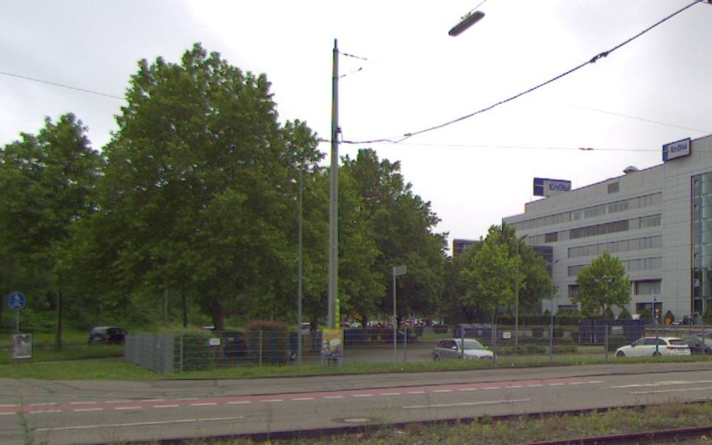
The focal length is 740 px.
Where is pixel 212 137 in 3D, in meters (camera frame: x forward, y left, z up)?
(38.27, 6.71, 3.86)

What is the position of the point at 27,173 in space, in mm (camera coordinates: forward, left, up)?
(44371, 17343, 2334)

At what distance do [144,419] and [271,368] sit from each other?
9887mm

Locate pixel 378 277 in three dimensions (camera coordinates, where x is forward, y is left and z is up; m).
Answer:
(66.69, -2.07, -4.76)

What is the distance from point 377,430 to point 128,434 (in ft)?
11.0

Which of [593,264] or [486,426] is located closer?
[486,426]

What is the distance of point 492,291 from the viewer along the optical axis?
68843mm

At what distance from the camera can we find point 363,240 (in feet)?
185

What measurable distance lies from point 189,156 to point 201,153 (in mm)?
1237

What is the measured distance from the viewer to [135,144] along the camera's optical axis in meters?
39.7

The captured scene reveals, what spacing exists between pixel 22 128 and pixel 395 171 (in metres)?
30.4

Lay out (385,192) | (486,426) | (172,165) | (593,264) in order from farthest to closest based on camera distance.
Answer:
(593,264) → (385,192) → (172,165) → (486,426)

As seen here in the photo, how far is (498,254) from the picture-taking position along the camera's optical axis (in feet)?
234

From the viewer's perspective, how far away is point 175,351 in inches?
1002

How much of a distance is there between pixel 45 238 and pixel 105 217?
5920 mm

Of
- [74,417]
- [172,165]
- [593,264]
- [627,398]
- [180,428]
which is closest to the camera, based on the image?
[180,428]

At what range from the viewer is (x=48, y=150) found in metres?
45.1

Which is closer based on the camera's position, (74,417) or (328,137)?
(74,417)

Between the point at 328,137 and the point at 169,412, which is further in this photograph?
the point at 328,137

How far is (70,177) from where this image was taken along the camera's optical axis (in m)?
43.3

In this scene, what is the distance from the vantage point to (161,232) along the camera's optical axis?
39.5m

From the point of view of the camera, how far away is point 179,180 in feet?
135

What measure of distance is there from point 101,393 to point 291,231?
95.5 ft
